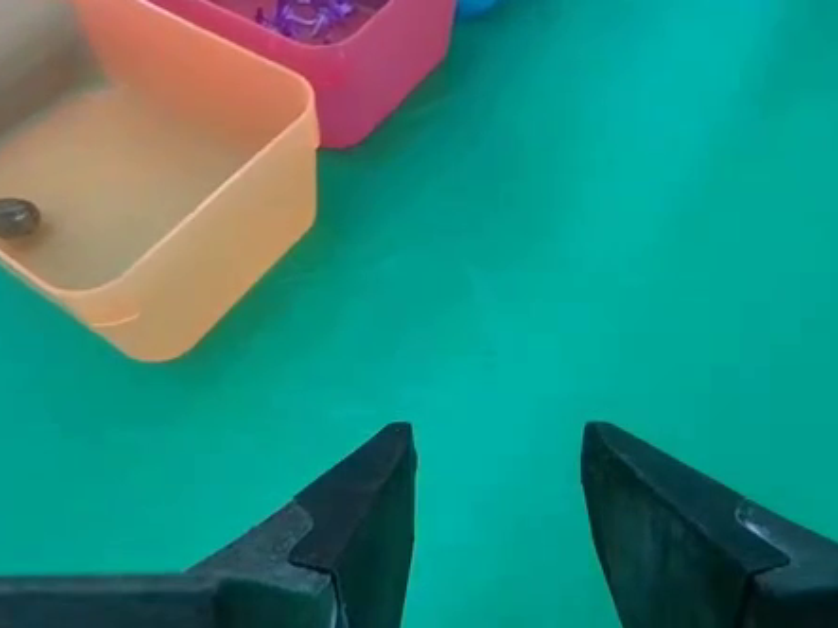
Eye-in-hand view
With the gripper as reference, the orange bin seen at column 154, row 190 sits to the left.
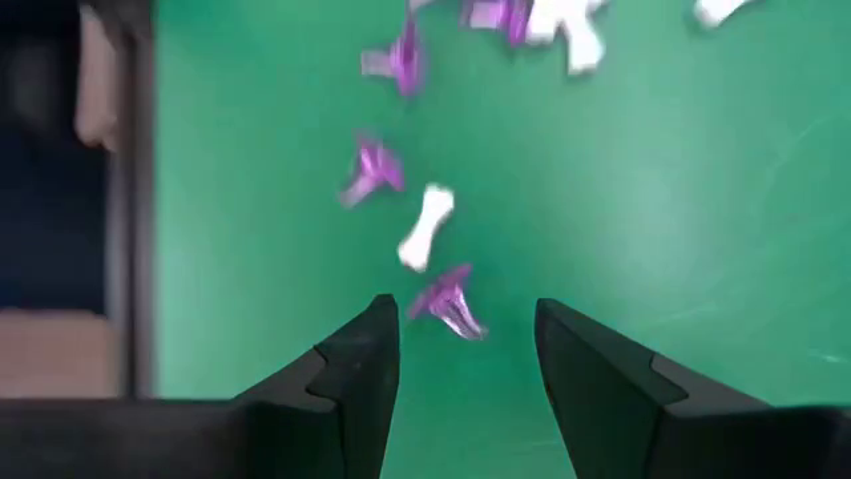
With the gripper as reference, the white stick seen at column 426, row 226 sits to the left.
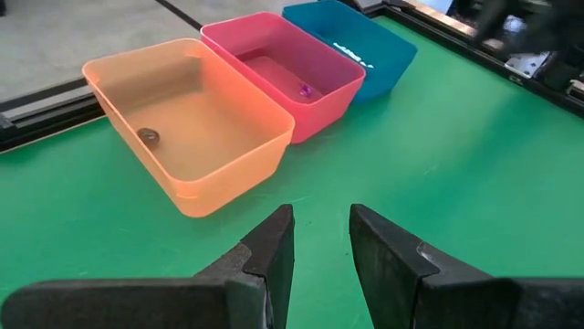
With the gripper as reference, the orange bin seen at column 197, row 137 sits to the left.
